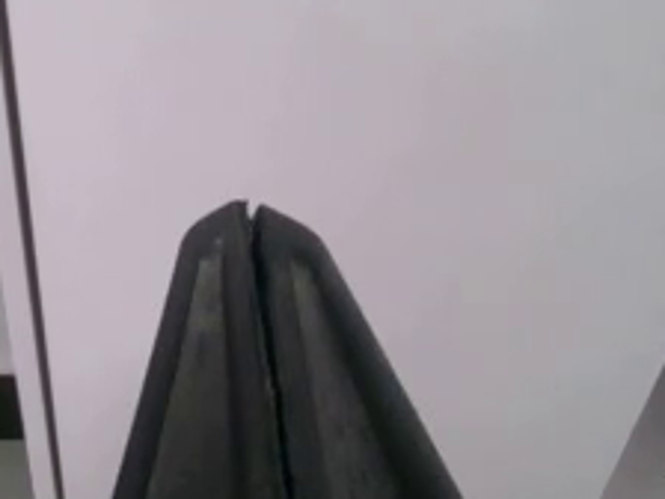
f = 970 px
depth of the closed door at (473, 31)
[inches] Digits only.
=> 11.4
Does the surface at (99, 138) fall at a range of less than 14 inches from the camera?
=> Yes.
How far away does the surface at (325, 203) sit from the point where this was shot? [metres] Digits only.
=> 0.319
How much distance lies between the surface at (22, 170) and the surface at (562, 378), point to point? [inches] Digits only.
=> 8.7
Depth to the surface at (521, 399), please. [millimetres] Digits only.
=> 397
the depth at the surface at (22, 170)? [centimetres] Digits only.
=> 29.2
